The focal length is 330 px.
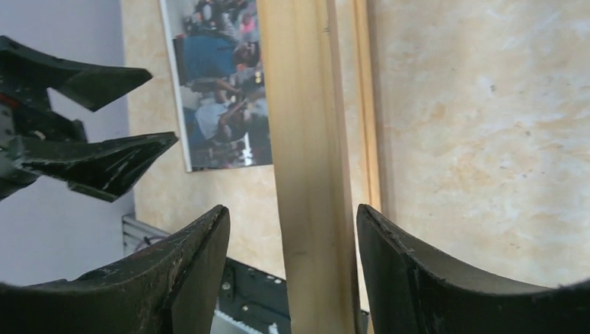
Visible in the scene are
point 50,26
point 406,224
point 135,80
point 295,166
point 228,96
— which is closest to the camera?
point 295,166

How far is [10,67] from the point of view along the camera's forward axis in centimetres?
28.6

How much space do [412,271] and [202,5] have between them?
59.8 centimetres

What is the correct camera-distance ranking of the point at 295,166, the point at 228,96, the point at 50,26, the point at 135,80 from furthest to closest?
the point at 50,26
the point at 228,96
the point at 135,80
the point at 295,166

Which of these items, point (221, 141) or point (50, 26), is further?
point (50, 26)

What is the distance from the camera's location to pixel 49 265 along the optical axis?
2.377 ft

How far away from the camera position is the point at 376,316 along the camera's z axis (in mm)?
110

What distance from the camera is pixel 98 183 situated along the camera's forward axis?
0.956 ft

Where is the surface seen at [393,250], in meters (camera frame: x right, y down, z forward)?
(0.028, 0.024, 0.092)

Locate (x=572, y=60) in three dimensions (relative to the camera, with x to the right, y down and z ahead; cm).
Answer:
(25.3, -9.7, 29.0)

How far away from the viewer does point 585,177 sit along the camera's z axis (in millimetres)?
296

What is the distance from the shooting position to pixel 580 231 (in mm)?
303

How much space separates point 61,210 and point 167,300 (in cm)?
81.6

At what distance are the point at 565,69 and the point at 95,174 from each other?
0.43 meters

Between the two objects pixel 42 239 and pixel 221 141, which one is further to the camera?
pixel 42 239

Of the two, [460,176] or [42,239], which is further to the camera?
[42,239]

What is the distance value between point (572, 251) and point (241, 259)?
0.47 meters

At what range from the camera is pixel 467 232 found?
1.195 feet

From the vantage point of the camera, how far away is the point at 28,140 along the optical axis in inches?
9.41

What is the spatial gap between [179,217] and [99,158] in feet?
1.44

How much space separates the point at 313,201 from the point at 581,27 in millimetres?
324

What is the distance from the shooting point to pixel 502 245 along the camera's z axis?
345mm

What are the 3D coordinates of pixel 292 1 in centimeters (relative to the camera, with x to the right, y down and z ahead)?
(-0.1, -6.1, 12.0)
